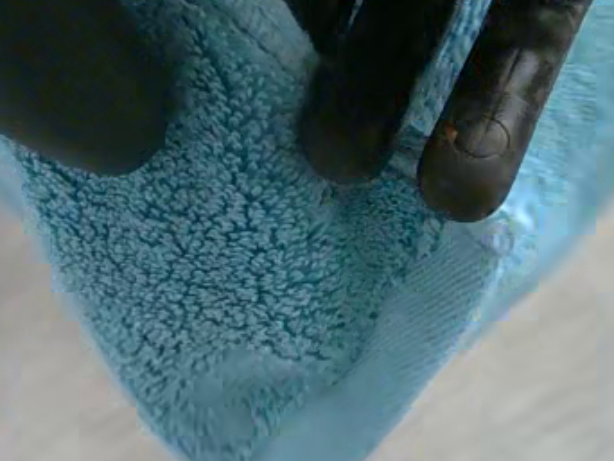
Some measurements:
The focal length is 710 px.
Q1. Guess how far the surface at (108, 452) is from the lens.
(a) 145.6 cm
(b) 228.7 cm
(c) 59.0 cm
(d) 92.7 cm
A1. (c)

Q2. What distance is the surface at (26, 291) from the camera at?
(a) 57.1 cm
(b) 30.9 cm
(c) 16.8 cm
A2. (a)

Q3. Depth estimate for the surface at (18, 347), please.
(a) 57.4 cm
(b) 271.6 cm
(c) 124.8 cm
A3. (a)

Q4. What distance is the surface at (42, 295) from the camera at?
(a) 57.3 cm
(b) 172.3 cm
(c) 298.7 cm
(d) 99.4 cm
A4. (a)

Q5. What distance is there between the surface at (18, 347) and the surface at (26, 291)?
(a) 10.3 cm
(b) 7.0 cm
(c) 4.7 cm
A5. (c)

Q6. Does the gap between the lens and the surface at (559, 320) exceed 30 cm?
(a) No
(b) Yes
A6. (b)

